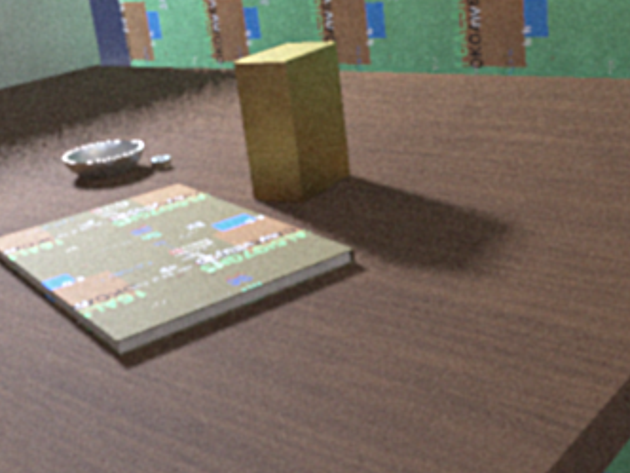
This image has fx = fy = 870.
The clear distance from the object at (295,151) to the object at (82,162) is 0.163 m.
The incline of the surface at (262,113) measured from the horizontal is 90 deg.
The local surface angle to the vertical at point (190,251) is 90 deg.
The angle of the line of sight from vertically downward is 70 deg.
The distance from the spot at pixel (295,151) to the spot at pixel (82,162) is 0.237 m.
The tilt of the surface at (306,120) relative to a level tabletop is 90 deg.
